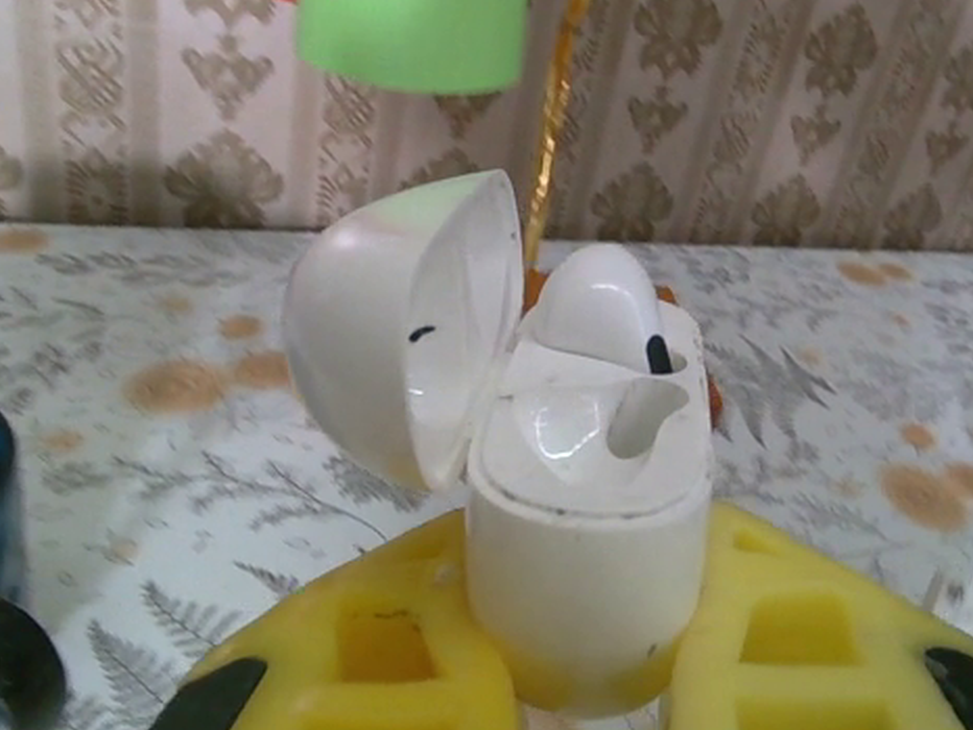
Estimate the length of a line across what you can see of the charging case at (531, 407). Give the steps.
Physical span ~ 4.5 cm
Edge pixels: (378, 200), (687, 618)
Apparent span = sqrt((687 - 378)**2 + (618 - 200)**2) = 520 px
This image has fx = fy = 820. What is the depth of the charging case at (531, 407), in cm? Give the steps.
Depth = focal length * physical span / apparent span = 820 * 4.5 / 520 = 7.1 cm
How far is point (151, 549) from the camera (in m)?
0.29
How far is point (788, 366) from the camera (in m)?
0.50
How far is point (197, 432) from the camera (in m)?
0.35
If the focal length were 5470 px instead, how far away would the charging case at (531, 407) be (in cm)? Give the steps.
Depth = focal length * physical span / apparent span = 5470 * 4.5 / 520 = 47.3 cm
